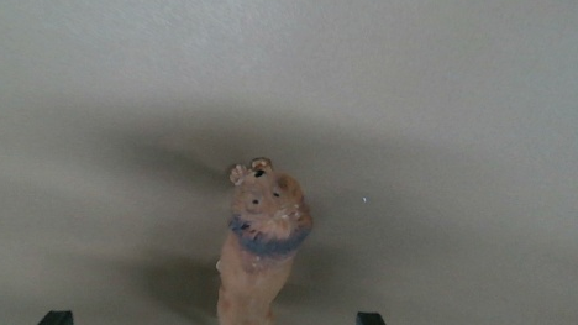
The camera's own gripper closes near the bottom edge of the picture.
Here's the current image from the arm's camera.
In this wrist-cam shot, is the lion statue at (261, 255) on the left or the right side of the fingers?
right
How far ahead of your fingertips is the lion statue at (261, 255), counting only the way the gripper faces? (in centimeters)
about 2.5cm
